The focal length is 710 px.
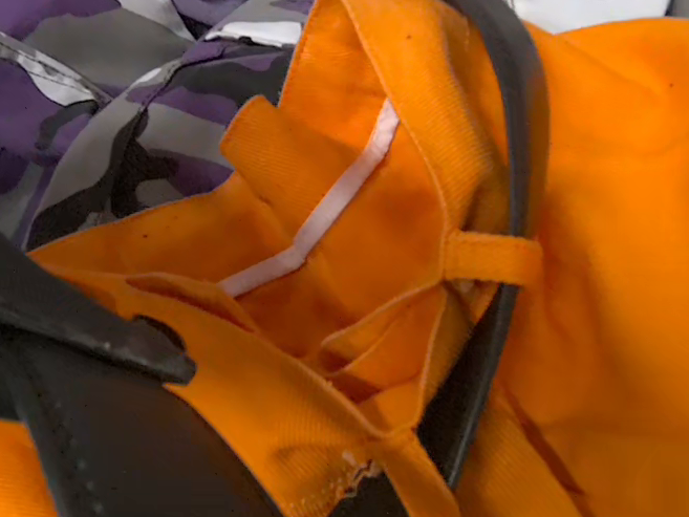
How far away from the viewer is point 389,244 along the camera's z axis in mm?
256

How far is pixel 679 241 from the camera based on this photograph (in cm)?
19.1

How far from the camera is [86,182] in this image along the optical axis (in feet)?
0.959

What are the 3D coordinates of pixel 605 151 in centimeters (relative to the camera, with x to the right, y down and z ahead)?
(7.5, -3.0, 21.4)

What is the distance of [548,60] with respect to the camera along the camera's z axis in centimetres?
22.5

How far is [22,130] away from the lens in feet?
1.085

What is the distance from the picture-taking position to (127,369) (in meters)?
0.117

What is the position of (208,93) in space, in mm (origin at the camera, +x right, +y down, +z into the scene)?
(-62, -69, 309)

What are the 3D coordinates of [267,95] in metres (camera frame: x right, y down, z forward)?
(-0.035, -0.067, 0.305)

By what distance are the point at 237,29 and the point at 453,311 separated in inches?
8.69

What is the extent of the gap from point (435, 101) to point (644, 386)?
0.293ft

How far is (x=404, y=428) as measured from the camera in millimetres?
171

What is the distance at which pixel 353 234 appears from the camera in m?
0.258

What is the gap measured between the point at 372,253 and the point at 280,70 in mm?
102

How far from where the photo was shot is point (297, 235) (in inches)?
10.34

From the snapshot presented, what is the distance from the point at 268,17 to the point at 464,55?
6.56 inches

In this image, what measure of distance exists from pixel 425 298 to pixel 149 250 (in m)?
0.117

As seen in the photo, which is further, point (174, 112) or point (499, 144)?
point (174, 112)
